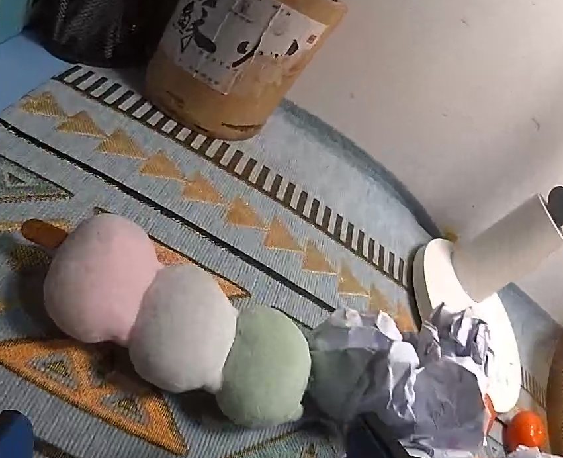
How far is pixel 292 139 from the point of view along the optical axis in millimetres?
327

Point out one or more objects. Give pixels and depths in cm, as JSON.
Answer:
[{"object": "bamboo pen holder", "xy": [245, 51], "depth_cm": 22.4}]

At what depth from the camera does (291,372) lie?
6.07 inches

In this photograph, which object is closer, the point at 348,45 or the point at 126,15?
the point at 126,15

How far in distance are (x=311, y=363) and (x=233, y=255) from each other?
0.243ft

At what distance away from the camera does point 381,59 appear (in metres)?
0.303

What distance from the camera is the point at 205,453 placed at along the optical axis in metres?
0.140

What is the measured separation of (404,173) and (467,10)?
0.163m

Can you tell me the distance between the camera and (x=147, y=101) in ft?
0.842

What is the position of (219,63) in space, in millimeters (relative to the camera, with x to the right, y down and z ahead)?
(-32, -100, 229)

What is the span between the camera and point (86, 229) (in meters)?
0.137

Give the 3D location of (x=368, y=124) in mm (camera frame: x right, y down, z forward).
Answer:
(77, -91, 342)

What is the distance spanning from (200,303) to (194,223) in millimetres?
75

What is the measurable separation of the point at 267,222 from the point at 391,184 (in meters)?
0.171

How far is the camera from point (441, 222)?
387mm

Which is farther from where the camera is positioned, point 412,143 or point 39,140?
point 412,143

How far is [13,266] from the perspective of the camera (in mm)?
139

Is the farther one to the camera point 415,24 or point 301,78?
point 301,78
